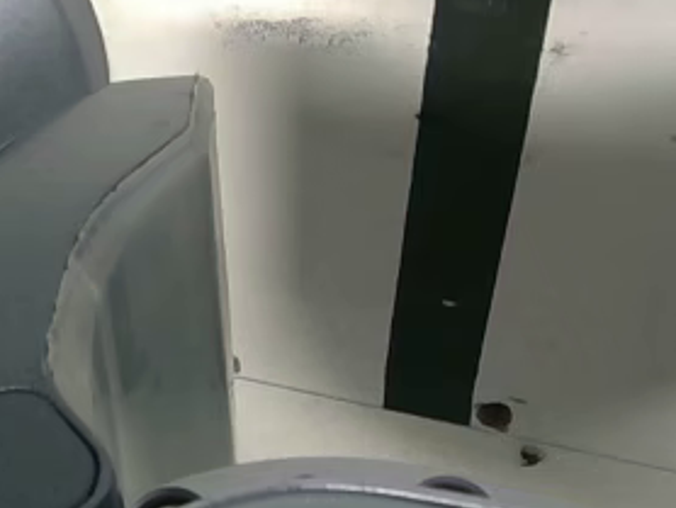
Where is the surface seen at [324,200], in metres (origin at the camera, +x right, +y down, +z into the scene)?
(-0.003, -0.012, 0.202)

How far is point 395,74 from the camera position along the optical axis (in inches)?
7.20

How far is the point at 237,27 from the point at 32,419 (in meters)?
0.126

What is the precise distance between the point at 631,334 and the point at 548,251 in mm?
26

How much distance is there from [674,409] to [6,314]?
0.173m

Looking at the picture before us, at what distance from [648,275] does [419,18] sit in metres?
0.070

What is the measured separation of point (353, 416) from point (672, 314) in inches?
3.00

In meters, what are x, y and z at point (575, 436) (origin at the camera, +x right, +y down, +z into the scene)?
(0.052, 0.040, 0.227)

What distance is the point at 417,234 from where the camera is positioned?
0.203 metres

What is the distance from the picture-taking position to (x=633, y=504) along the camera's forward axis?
236 mm

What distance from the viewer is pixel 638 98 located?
0.179 meters

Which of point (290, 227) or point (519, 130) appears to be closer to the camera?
point (519, 130)

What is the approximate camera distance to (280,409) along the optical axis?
0.240 metres

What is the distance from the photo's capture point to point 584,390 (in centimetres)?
21.9

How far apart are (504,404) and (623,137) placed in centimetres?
7.1

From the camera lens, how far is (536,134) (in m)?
0.186

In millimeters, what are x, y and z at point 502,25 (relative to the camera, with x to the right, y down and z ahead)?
(29, -42, 174)

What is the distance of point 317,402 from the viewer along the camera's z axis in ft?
0.773

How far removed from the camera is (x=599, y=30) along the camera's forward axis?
17.2cm
